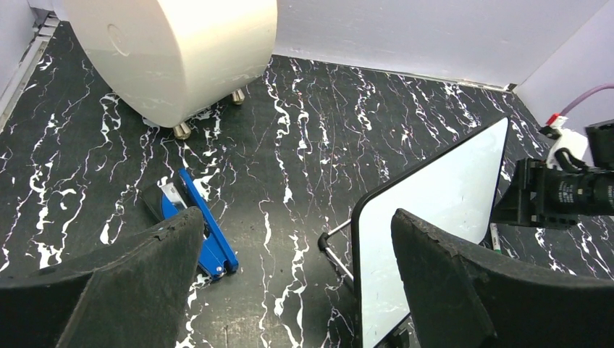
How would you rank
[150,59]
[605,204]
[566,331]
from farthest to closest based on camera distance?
[605,204], [150,59], [566,331]

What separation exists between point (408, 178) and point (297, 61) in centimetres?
47.9

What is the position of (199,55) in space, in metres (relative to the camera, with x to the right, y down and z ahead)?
(-0.112, -0.134, 0.344)

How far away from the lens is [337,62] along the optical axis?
723mm

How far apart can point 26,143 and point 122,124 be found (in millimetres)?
117

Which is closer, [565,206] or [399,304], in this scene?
[399,304]

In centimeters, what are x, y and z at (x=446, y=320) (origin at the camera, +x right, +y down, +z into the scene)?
(4.4, 4.3, 9.3)

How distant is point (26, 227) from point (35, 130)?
0.15 metres

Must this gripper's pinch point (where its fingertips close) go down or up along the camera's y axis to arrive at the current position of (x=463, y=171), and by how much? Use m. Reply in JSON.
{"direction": "up", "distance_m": 0.024}

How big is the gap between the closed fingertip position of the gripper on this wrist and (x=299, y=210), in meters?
0.32

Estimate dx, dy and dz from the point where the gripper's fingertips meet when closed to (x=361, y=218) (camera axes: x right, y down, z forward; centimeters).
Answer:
(5.3, 1.7, 11.2)

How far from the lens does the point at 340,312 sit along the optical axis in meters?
0.40

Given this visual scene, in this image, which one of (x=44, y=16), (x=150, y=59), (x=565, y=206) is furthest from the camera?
(x=44, y=16)

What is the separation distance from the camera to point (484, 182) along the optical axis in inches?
16.35

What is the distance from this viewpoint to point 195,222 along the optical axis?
0.14 m

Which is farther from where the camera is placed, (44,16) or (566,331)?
(44,16)

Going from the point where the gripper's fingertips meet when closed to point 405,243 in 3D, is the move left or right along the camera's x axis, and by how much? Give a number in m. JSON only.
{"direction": "right", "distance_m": 0.045}

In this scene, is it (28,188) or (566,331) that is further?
(28,188)

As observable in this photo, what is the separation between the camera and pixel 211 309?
14.00 inches

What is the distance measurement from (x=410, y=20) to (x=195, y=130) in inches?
20.77

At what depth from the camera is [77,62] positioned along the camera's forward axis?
511 mm

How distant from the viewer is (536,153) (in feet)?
2.41

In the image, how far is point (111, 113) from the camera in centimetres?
47.2

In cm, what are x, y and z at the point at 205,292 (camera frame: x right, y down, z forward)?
(-11.1, 13.5, 36.5)

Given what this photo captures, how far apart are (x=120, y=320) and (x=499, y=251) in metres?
0.59

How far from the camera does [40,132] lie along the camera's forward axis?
0.42 meters

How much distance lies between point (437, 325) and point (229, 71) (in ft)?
1.25
